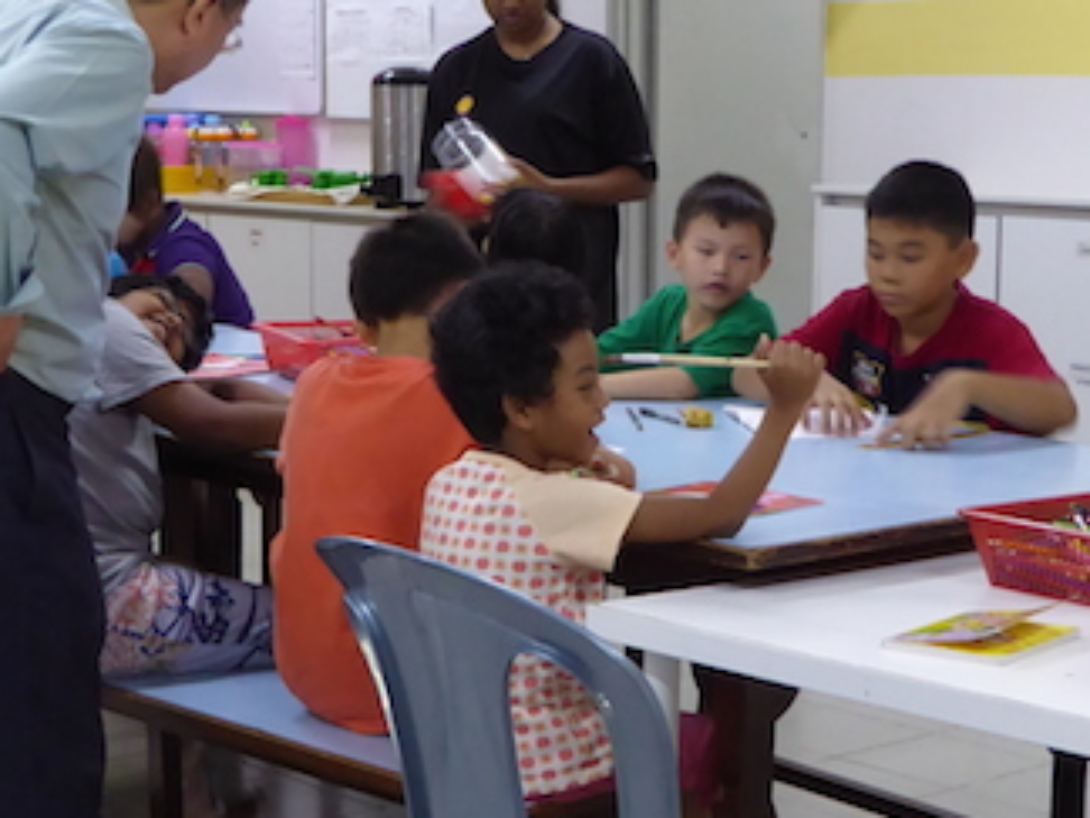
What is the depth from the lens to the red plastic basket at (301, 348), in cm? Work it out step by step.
Edge pixels: (261, 346), (359, 340)
Physical size across the line of sight ≈ 16.2 cm
Size in pixels = √((359 - 261)² + (346 - 340)²) = 98 px
Focal length ≈ 2390 px
Depth = focal length · physical size / size in pixels = 2390 · 16.2 / 98 = 395.1 cm
